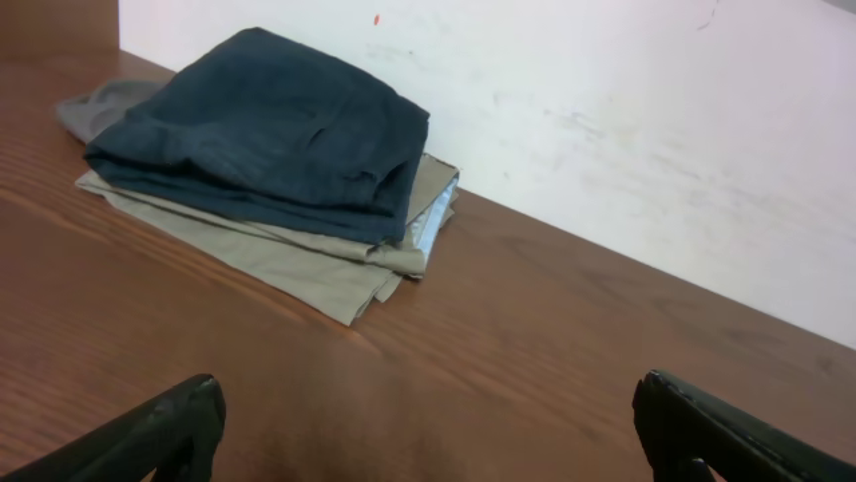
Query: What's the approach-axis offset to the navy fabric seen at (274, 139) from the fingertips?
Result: Close to 33.9 cm.
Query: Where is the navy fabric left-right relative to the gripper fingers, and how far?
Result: Looks like 14.8 cm to the left.
